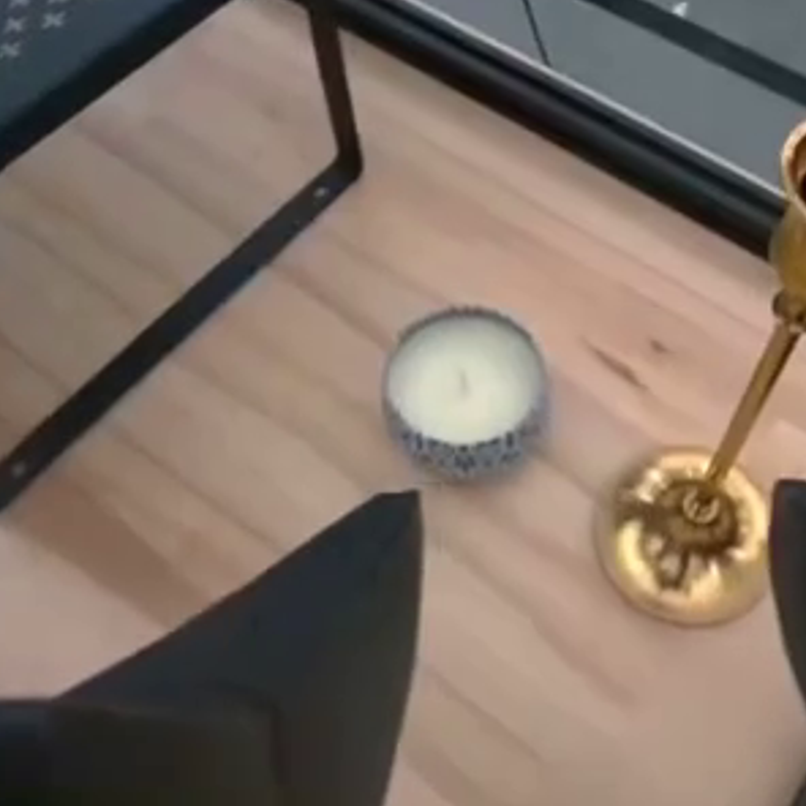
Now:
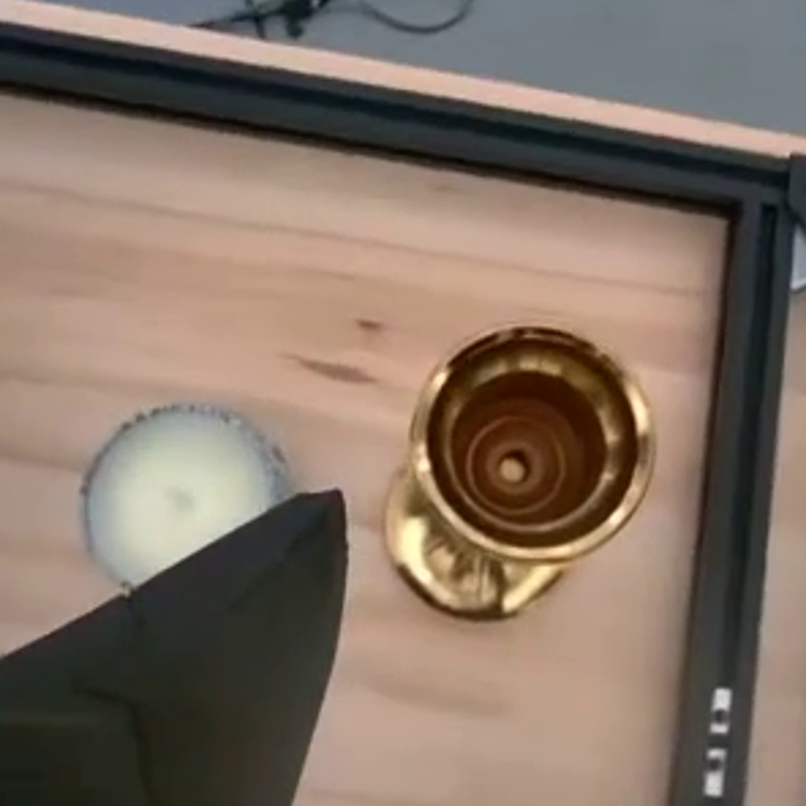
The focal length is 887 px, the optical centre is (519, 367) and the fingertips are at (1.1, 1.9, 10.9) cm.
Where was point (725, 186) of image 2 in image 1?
out of view
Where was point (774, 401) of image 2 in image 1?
out of view
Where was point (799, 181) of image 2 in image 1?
out of view
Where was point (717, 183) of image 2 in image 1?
out of view
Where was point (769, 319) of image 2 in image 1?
out of view
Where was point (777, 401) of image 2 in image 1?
out of view
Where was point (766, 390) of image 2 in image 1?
out of view
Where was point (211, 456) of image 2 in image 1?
[498, 364]
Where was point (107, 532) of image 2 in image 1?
[401, 388]
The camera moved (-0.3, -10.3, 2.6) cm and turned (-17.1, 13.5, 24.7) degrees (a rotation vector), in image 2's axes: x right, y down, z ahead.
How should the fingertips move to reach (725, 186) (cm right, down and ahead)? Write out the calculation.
Match in image 1: out of view, so can't triangulate
Depth by eye ≈ 32.3 cm
Right of the camera = (x - centre x) × depth / focal length = (725 - 519) × 32.3 / 887 = 7.5 cm
Down from the camera = (y - centre y) × depth / focal length = (186 - 367) × 32.3 / 887 = -6.6 cm
From the fingertips = (right, down, depth) - fingertips = (7.5, -6.6, 32.3) - (1.1, 1.9, 10.9) = (6.4, -8.5, 21.4) cm
Between the fingers? no
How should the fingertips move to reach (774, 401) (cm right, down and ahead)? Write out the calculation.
Match in image 1: out of view, so can't triangulate
Depth by eye ≈ 30.5 cm
Right of the camera = (x - centre x) × depth / focal length = (774 - 519) × 30.5 / 887 = 8.8 cm
Down from the camera = (y - centre y) × depth / focal length = (401 - 367) × 30.5 / 887 = 1.2 cm
From the fingertips = (right, down, depth) - fingertips = (8.8, 1.2, 30.5) - (1.1, 1.9, 10.9) = (7.7, -0.7, 19.6) cm
Between the fingers? no
